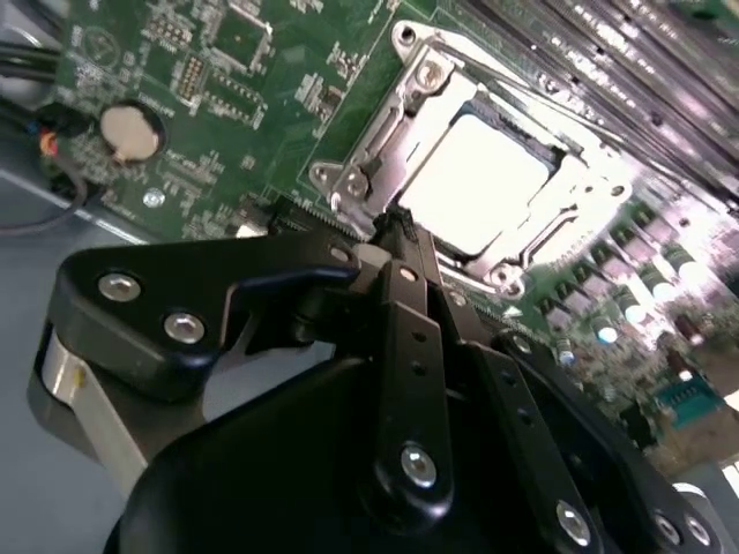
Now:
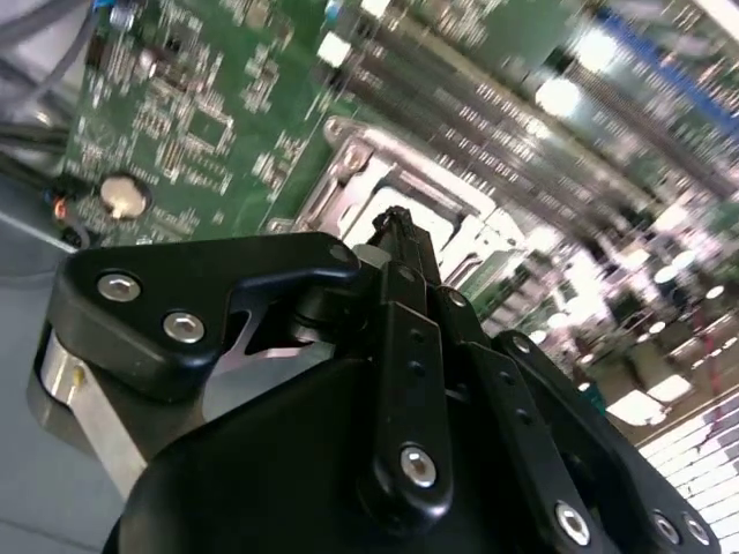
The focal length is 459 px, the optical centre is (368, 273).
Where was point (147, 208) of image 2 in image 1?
[159, 149]
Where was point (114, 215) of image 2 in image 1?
[118, 157]
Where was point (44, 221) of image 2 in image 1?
[31, 169]
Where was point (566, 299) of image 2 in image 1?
[677, 265]
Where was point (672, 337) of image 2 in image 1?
out of view
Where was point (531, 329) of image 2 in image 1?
[625, 304]
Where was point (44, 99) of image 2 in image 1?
[27, 4]
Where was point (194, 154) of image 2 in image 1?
[221, 74]
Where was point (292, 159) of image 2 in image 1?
[348, 80]
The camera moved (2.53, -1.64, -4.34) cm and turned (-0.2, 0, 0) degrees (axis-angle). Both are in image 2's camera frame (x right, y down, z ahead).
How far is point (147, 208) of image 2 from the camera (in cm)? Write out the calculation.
Same point in image 1: (159, 149)
Lens distortion: small
Without the rotation = (159, 149) rotated by (0.2, 0, 0) degrees = (159, 147)
Parallax in y = 147 - 208 = -61 px
Pixels from centre = 147 - 273 = -126 px
Depth = (focal length · move down - pixels from centre · move ahead) / parallax = (459 · (-1.64) - (-126) · (-4.34)) / (-61) = (-752.76 - 546.84) / (-61) = -1299.6 / (-61) = 21.3 cm
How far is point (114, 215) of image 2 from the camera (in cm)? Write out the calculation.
Same point in image 1: (118, 157)
Lens distortion: small
Without the rotation = (118, 157) rotated by (0.2, 0, 0) degrees = (118, 155)
Parallax in y = 155 - 215 = -60 px
Pixels from centre = 155 - 273 = -118 px
Depth = (focal length · move down - pixels from centre · move ahead) / parallax = (459 · (-1.64) - (-118) · (-4.34)) / (-60) = (-752.76 - 512.12) / (-60) = -1264.88 / (-60) = 21.1 cm
